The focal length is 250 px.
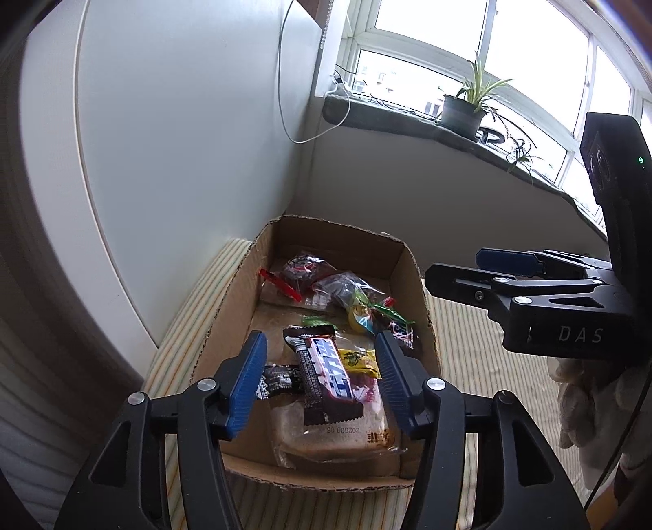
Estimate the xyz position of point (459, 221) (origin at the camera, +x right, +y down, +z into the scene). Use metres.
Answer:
(0.431, -0.152, 0.688)

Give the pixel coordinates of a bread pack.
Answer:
(338,440)

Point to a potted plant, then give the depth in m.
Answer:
(465,110), 0.532 m

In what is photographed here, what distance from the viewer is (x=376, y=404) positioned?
16.1 cm

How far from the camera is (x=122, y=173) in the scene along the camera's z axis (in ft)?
0.396

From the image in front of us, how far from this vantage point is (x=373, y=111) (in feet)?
1.811

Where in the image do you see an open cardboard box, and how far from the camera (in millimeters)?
[241,310], 216 millimeters

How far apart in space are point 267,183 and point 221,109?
241 mm

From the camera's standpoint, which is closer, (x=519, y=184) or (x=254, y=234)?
(x=254, y=234)

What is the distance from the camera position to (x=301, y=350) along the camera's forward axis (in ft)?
0.552

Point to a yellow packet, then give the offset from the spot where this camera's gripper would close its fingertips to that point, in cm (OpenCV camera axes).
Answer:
(359,361), offset (2.9, 3.3, 4.7)

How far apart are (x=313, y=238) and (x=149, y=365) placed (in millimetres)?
230

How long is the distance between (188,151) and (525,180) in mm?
853

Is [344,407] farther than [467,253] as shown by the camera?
No

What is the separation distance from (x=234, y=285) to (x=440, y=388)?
17.4 cm

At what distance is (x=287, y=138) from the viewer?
1.618 feet

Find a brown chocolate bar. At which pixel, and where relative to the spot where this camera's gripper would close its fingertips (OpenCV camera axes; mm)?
(326, 375), offset (4, 32, 20)

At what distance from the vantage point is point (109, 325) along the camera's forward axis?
13.0cm

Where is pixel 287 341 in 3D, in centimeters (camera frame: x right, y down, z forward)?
(-2.5, 5.3, 18.2)

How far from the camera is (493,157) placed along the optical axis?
542 millimetres

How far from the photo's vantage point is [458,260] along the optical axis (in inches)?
30.38

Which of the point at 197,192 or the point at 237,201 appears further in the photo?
the point at 237,201
